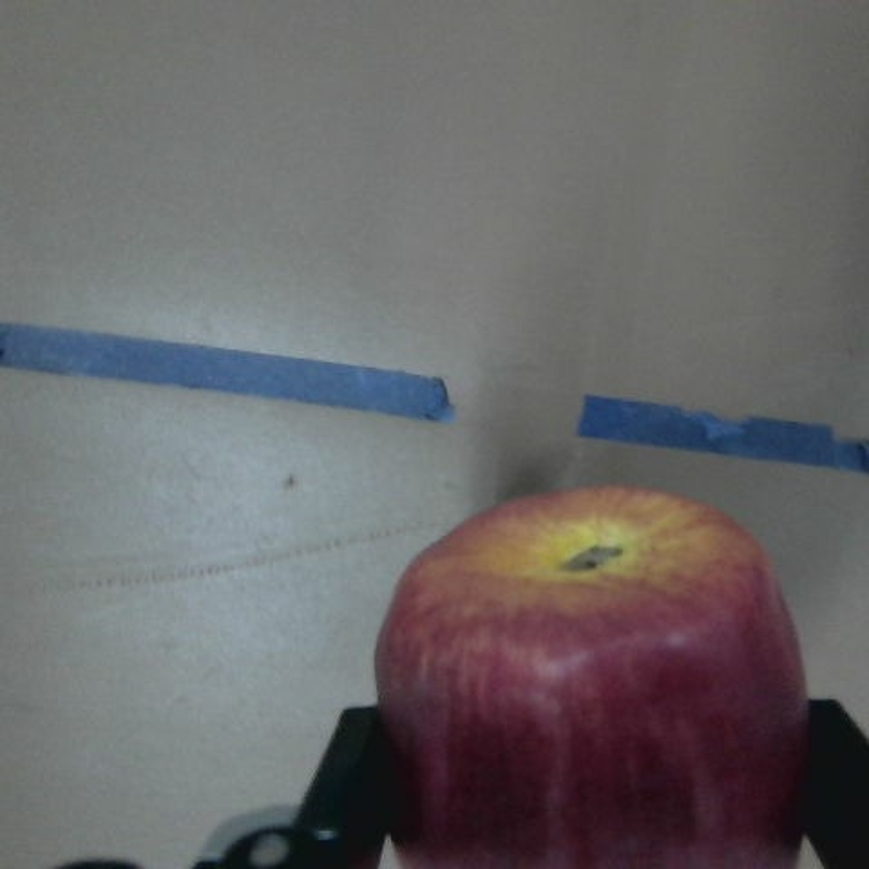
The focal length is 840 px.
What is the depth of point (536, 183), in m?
0.182
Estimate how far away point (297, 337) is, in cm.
18.8
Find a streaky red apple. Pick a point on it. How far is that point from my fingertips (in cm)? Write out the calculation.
Where the fingertips would meet: pixel (587, 737), depth ≈ 16.0 cm
Streaky red apple: pixel (591, 692), depth ≈ 12.2 cm
Ahead = object depth − fingertip depth = 12.2 − 16.0 = -3.8 cm
Right of the fingertips ≈ -0.2 cm
Down from the fingertips ≈ -2.0 cm
Straight-line distance = √(ahead² + right² + down²) = √((-3.8)² + (-0.2)² + (-2.0)²) = 4.3 cm
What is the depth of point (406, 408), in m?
0.192
